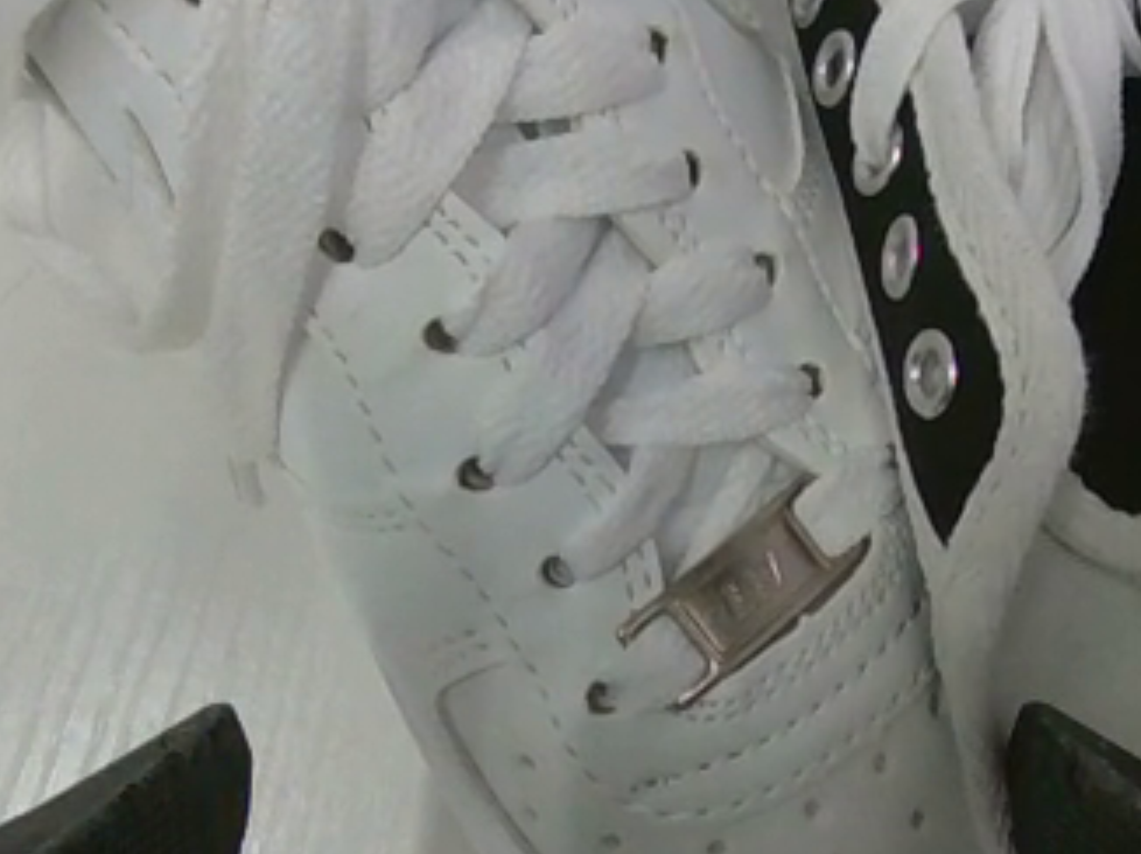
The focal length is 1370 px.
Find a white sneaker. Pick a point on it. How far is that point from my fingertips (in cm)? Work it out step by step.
Where the fingertips would meet: pixel (619, 747), depth ≈ 14.9 cm
White sneaker: pixel (369, 89), depth ≈ 12.2 cm
Forward = object depth - fingertip depth = 12.2 - 14.9 = -2.7 cm
Right of the fingertips ≈ -2.2 cm
Down from the fingertips ≈ -6.2 cm
Distance = √(forward² + right² + down²) = √((-2.7)² + (-2.2)² + (-6.2)²) = 7.1 cm
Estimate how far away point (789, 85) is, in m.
0.167
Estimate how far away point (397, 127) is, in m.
0.123
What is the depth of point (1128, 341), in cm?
15.8
